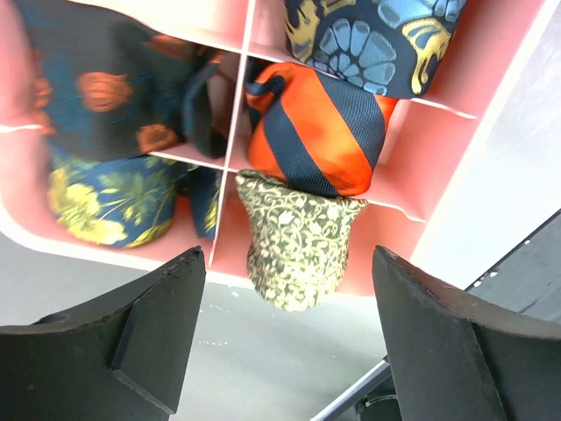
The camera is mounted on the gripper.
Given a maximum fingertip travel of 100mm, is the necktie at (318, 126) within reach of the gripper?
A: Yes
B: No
A
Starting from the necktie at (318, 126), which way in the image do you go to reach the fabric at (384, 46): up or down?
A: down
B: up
B
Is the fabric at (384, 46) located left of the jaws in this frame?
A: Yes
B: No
B
